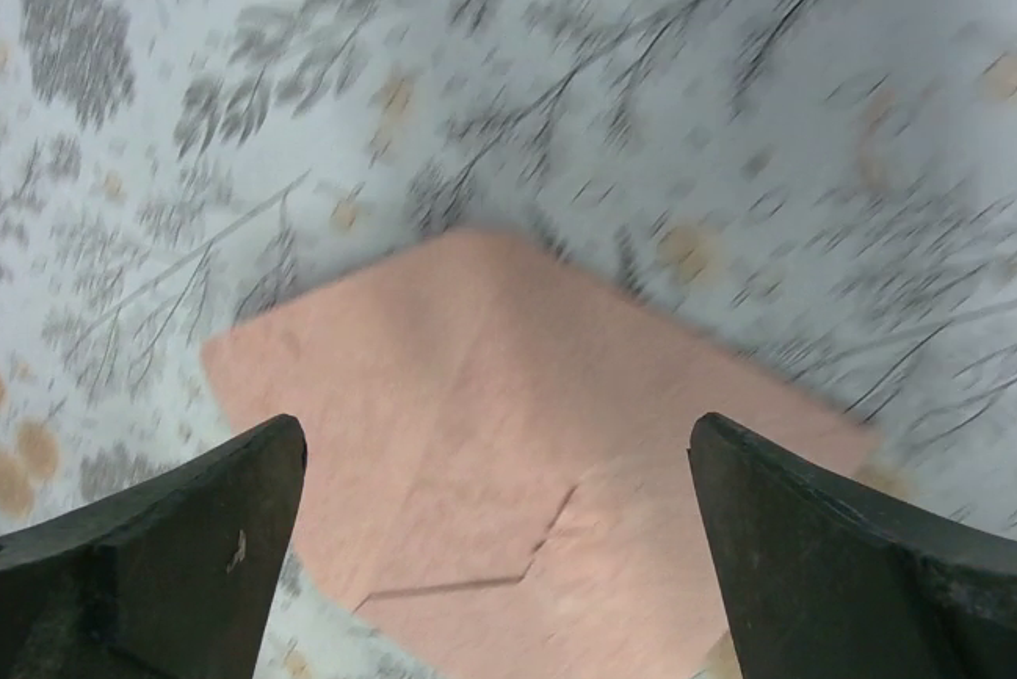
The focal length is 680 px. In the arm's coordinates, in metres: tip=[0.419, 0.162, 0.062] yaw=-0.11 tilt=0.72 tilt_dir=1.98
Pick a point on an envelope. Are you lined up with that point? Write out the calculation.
Envelope: at (495, 392)
Going straight down, the gripper lands at: (578, 360)
Error right in the image ≈ -0.027 m
Error up in the image ≈ -0.013 m
Image right, in the arm's axes = (cos(yaw), sin(yaw)) = (cos(-0.11), sin(-0.11)) = (0.994, -0.110)
Image up, in the arm's axes = (-sin(yaw), cos(yaw)) = (0.110, 0.994)
Move = error right × image right + error up × image up = -0.027 × (0.994, -0.110) + (-0.013) × (0.110, 0.994) = (-0.028, -0.010) m
Goal = tip + move = (0.419, 0.162) + (-0.028, -0.010) = (0.391, 0.152) m
Length of the move = √((-0.028)² + (-0.010)²) = 0.030 m
Lined up (within 0.02 m)? 0.030 ≥ 0.02, so no
